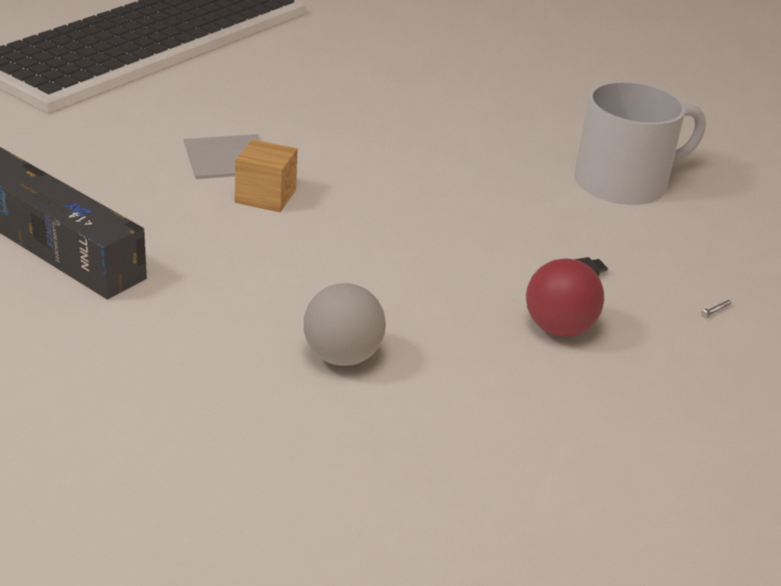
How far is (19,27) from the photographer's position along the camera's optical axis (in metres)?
1.240

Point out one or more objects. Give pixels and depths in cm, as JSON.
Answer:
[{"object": "ball", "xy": [344, 324], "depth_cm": 78.4}, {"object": "mug", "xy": [631, 146], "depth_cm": 100.1}]

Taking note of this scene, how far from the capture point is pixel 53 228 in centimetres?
86.7

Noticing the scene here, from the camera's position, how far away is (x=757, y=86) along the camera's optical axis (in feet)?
4.140

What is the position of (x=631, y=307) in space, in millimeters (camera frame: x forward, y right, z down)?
(906, 185, 11)

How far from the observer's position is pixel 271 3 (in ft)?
4.272

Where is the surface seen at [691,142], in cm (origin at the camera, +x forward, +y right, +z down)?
(106.9, 27.2, -13.6)

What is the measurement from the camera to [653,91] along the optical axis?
1.052 m

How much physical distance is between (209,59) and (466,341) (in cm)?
51.0

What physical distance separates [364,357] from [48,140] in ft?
1.369

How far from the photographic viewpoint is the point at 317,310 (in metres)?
0.792

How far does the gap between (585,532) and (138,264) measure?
381 mm

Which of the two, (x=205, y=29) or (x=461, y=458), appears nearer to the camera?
(x=461, y=458)

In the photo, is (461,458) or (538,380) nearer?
(461,458)

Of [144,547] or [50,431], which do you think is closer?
[144,547]

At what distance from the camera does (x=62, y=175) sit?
100.0 centimetres

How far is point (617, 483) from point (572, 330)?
136mm

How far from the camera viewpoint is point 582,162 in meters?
1.043
